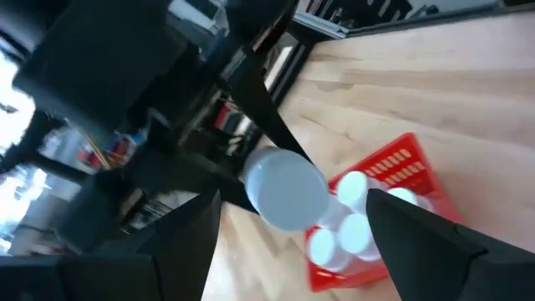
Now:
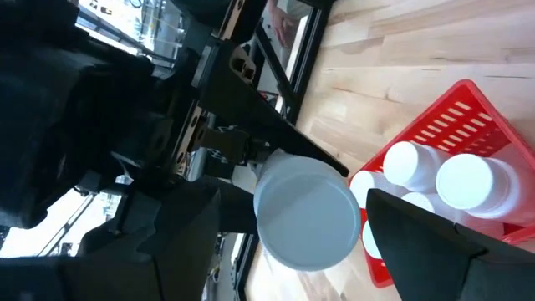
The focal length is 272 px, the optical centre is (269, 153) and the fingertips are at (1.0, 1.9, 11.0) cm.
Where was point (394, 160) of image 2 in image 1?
[347, 184]
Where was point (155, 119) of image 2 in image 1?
[191, 93]
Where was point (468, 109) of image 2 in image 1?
[409, 157]
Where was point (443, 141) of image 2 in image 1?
[386, 178]
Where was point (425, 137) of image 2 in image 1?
[373, 172]
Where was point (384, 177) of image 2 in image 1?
[336, 199]
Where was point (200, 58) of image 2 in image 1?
[231, 59]
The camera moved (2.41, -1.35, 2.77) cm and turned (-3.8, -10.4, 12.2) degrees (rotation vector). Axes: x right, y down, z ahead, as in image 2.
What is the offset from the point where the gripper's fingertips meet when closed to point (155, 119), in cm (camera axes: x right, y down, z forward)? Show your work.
Same point in image 1: (191, 93)
Lens distortion: small
Without the rotation = (191, 93) rotated by (3.8, 10.4, -12.2) degrees = (229, 89)
Disparity in x = 229 - 155 = 74 px
Pixels from centre = 229 - 269 = -40 px
Depth = (focal length * move right - pixels from centre * move ahead) / disparity = (272 * 2.41 - (-40) * 2.77) / 74 = (655.52 - (-110.8)) / 74 = 766.32 / 74 = 10.4 cm
Right of the camera = (x - centre x) * depth / focal length = (155 - 269) * 10.4 / 272 = -4.4 cm
Down from the camera = (y - centre y) * depth / focal length = (119 - 153) * 10.4 / 272 = -1.3 cm
From the fingertips = (right, down, depth) - fingertips = (-4.4, -1.3, 10.4) - (1.0, 1.9, 11.0) = (-5.4, -3.2, -0.6) cm
If I closed now, would that point be between the fingertips? no
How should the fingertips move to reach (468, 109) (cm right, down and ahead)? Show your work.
Same point in image 1: (409, 157)
Lens distortion: small
Without the rotation = (409, 157) rotated by (3.8, 10.4, -12.2) degrees = (475, 99)
Disparity in y = 99 - 109 = -10 px
Pixels from centre = 99 - 153 = -54 px
Depth = (focal length * move down - pixels from centre * move ahead) / disparity = (272 * (-1.35) - (-54) * 2.77) / (-10) = (-367.2 - (-149.58)) / (-10) = -217.62 / (-10) = 21.8 cm
Right of the camera ~ 16.2 cm
Down from the camera ~ -3.5 cm
From the fingertips = (right, down, depth) - fingertips = (16.2, -3.5, 21.8) - (1.0, 1.9, 11.0) = (15.2, -5.4, 10.8) cm
If I closed now, would that point be between the fingertips? no
